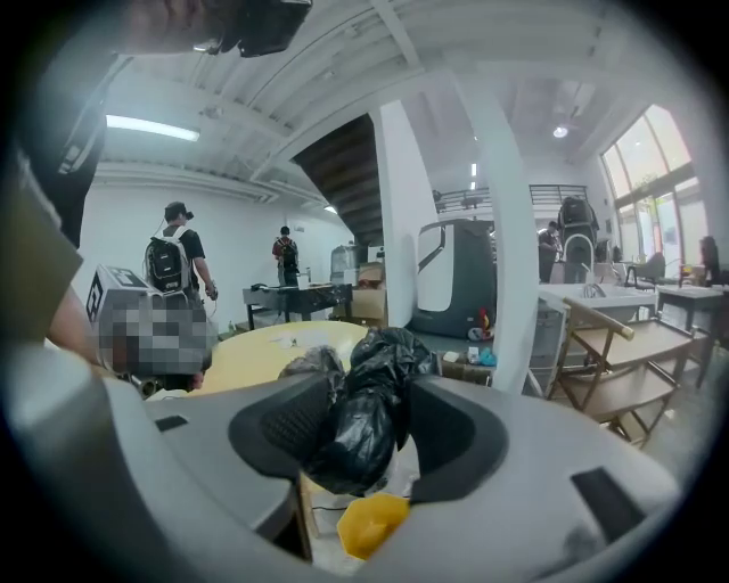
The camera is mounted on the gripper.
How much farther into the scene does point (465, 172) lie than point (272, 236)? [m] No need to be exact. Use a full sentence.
The distance from the camera to point (465, 172) exceeds that to point (272, 236) by 1.0 m.
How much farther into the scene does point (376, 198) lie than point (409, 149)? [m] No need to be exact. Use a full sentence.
The distance from the camera to point (376, 198) exceeds that to point (409, 149) by 0.6 m.
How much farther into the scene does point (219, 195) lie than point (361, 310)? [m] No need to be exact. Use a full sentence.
The distance from the camera to point (219, 195) exceeds that to point (361, 310) by 0.9 m.
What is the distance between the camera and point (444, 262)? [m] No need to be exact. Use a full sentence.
The camera sees point (444, 262) at a depth of 1.4 m.
